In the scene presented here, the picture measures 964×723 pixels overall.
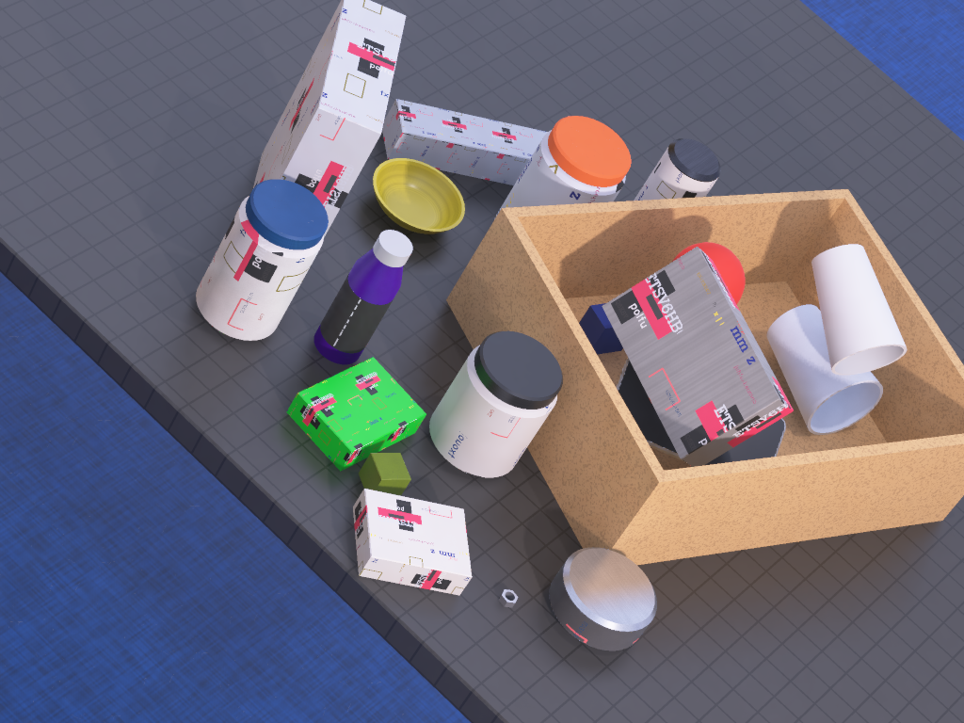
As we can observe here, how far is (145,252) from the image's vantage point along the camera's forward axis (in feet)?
8.13

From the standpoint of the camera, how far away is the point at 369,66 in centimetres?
243.7

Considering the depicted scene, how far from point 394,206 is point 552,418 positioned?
0.28 metres

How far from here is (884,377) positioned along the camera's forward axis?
2714 millimetres

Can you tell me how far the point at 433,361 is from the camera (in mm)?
2539

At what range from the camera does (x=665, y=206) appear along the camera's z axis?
8.585 ft

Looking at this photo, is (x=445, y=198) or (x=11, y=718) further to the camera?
(x=11, y=718)

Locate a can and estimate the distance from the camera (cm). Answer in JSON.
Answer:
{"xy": [602, 599], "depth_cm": 238.2}

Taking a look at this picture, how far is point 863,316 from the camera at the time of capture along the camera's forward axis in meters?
2.59

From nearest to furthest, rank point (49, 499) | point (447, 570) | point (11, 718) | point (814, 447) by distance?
point (447, 570) → point (814, 447) → point (11, 718) → point (49, 499)

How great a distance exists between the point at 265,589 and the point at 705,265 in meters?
1.16

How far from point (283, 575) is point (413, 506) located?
1190mm

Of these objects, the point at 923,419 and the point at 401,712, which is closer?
the point at 923,419

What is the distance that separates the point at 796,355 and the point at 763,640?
308 millimetres

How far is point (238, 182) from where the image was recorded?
8.489 ft

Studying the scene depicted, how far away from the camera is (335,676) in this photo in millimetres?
3471

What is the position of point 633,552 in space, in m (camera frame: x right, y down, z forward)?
(0.126, 0.159, 2.453)

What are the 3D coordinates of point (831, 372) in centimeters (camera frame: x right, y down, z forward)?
(31.4, 1.0, 264.1)
